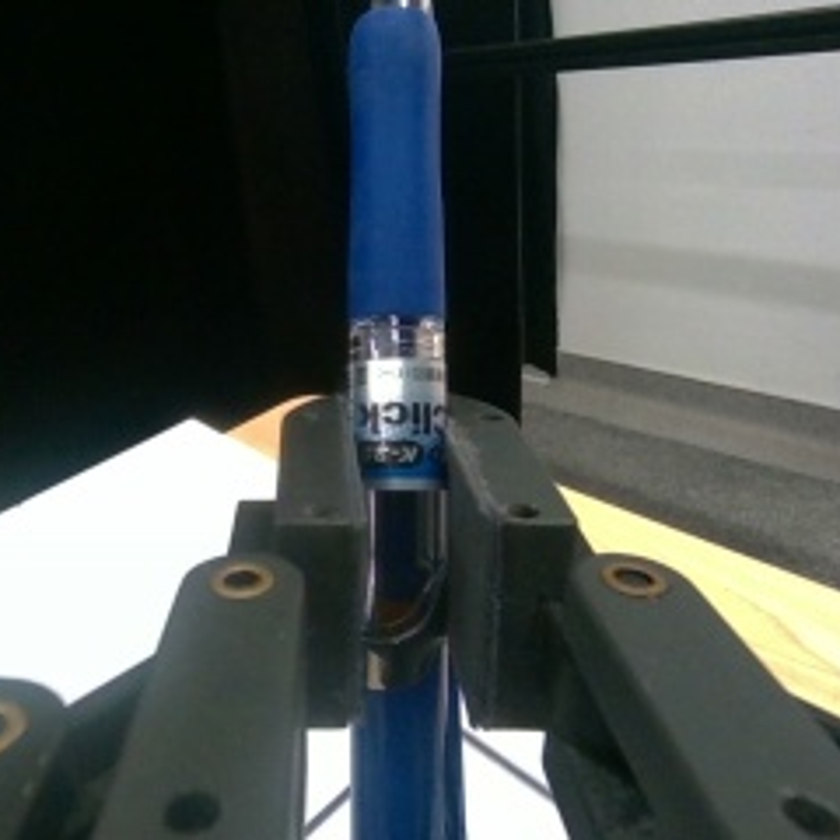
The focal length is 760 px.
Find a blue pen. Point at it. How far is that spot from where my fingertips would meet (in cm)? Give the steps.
Where the fingertips would meet: pixel (384, 463), depth ~ 11.2 cm
Blue pen: pixel (404, 729), depth ~ 8.8 cm
Forward = object depth - fingertip depth = 8.8 - 11.2 = -2.4 cm
Right of the fingertips ~ 0.1 cm
Down from the fingertips ~ 3.0 cm
Total distance = sqrt(forward**2 + right**2 + down**2) = sqrt((-2.4)**2 + 0.1**2 + 3.0**2) = 3.8 cm
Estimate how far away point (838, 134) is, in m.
1.24
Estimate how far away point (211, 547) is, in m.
0.38
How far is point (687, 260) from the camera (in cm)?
151.3
